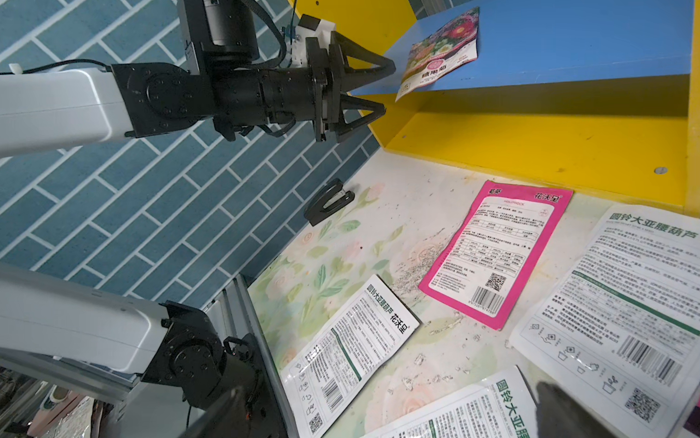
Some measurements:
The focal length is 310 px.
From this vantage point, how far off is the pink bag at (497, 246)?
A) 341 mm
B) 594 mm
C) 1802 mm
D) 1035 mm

A

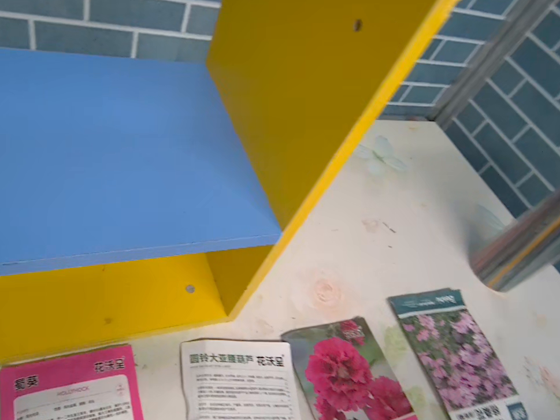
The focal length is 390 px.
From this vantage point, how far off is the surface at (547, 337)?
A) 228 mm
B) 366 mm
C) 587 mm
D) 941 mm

C

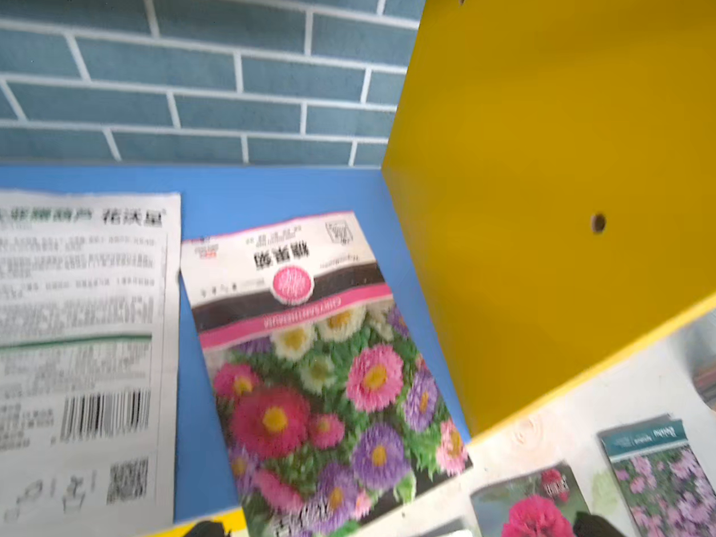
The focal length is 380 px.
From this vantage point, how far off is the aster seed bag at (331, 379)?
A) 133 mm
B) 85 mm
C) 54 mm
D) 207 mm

D

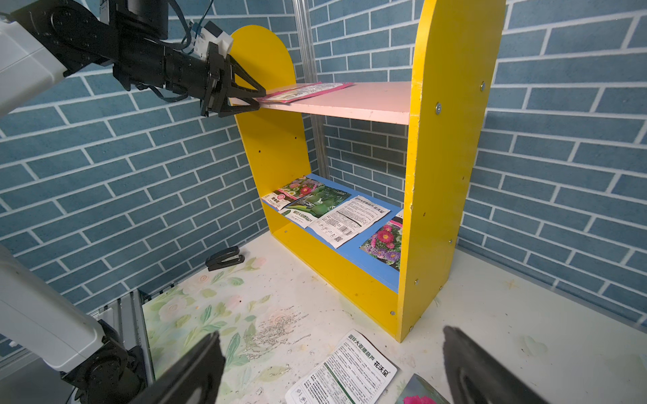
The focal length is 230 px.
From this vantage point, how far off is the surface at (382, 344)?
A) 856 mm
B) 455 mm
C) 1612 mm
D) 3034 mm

B

